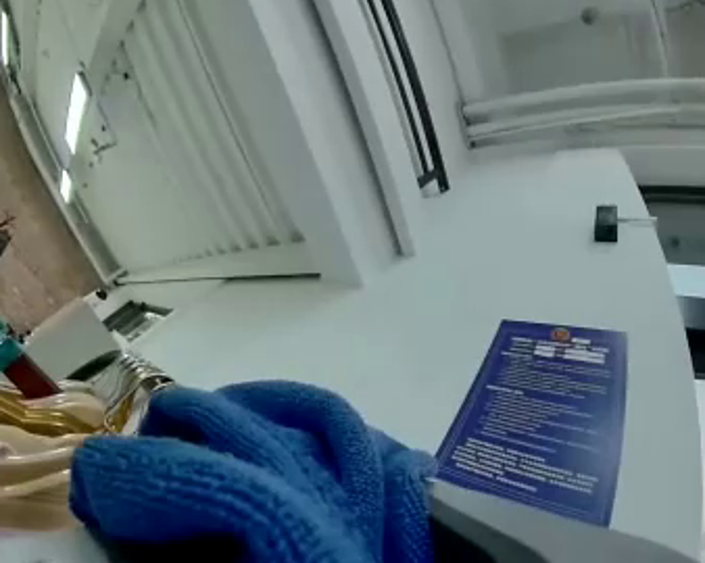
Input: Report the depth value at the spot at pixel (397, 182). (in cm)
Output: From the viewpoint of this photo, the spot at pixel (397, 182) is 127.9 cm away.
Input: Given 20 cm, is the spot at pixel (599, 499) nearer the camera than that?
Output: no
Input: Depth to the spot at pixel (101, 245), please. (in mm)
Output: The camera sees the spot at pixel (101, 245) at a depth of 4692 mm.
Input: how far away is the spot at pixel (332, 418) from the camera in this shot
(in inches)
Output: Measured from the camera, the spot at pixel (332, 418) is 3.3 in away.
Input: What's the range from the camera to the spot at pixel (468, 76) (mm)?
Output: The depth of the spot at pixel (468, 76) is 2709 mm.
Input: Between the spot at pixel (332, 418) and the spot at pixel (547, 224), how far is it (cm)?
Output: Taking depth into account, the spot at pixel (547, 224) and the spot at pixel (332, 418) are 136.4 cm apart.
